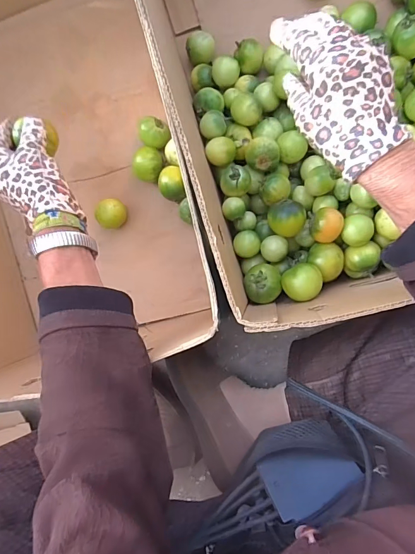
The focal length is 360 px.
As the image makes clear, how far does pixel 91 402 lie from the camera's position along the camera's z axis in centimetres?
29.5

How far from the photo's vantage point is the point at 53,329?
326 millimetres

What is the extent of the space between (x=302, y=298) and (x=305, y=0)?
420 millimetres

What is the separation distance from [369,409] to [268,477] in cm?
14.4

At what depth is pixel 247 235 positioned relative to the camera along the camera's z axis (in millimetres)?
456

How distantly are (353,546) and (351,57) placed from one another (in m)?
0.325

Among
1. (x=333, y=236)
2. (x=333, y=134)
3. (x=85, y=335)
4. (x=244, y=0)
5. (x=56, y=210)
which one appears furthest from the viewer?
(x=244, y=0)

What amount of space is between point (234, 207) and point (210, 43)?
24.3 cm

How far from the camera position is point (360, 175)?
0.931 feet

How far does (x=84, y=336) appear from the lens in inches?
12.58

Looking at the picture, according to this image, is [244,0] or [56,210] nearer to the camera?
[56,210]

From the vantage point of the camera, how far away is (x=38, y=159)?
1.211 ft

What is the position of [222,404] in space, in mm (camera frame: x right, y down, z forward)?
(19, 166, 464)

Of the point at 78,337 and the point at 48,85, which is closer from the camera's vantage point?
the point at 78,337

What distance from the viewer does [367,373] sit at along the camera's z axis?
38.4cm

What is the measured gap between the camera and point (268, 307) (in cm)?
42.0

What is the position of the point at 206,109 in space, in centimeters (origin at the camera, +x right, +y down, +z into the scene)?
(0.0, -21.5, 47.7)

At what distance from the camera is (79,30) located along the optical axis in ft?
1.889

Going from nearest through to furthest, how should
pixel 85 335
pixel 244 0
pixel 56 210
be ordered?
pixel 85 335 < pixel 56 210 < pixel 244 0

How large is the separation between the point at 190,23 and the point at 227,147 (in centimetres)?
23.3

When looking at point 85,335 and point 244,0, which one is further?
point 244,0

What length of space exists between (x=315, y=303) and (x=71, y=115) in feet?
1.515

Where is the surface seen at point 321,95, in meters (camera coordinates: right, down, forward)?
(0.086, -0.135, 0.272)
